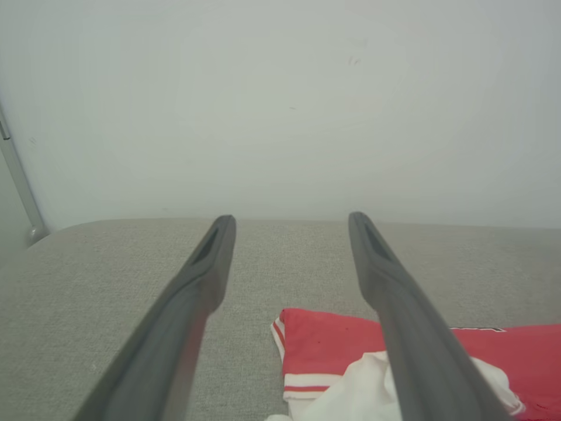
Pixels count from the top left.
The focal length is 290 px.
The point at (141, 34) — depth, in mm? Roughly 499 millimeters.
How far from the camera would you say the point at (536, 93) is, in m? Roughly 0.519 meters.
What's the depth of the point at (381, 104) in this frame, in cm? About 54.0 centimeters.
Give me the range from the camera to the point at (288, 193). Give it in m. Looks like 0.633 meters.
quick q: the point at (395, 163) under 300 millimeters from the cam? No
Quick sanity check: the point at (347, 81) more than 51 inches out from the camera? No
